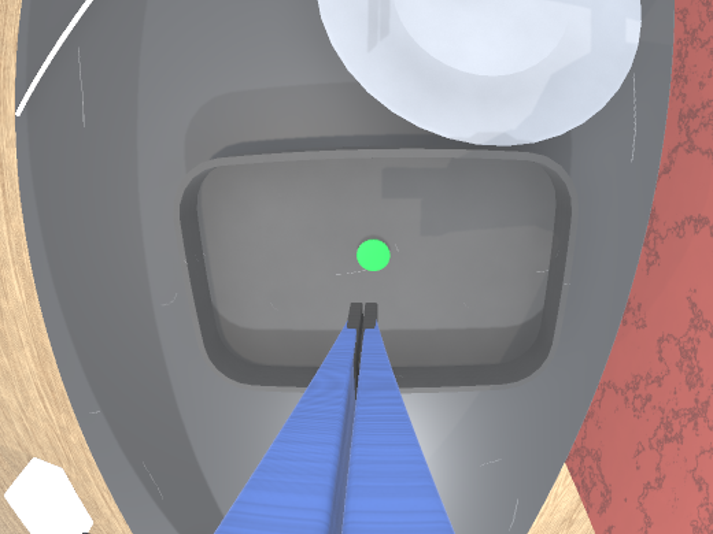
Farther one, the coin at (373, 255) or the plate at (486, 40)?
The coin
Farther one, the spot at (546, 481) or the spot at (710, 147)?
The spot at (710, 147)
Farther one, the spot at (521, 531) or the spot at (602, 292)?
The spot at (521, 531)
